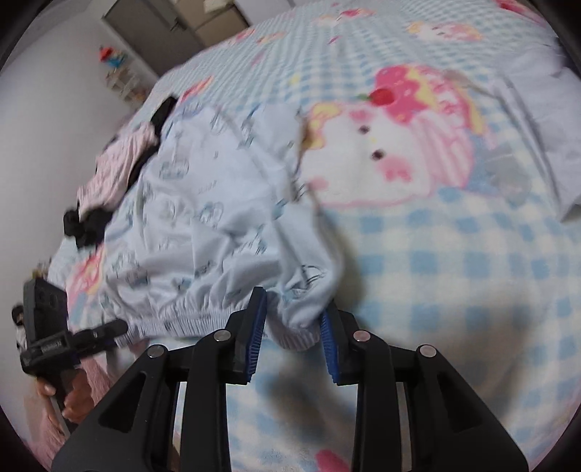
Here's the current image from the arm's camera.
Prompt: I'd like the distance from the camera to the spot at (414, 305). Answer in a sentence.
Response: I'd say 0.098 meters.

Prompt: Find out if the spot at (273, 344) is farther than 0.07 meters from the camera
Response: Yes

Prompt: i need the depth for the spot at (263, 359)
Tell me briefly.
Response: About 0.124 meters from the camera.

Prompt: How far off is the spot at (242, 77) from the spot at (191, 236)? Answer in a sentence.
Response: I'd say 0.381 meters.

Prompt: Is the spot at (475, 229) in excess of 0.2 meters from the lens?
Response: No

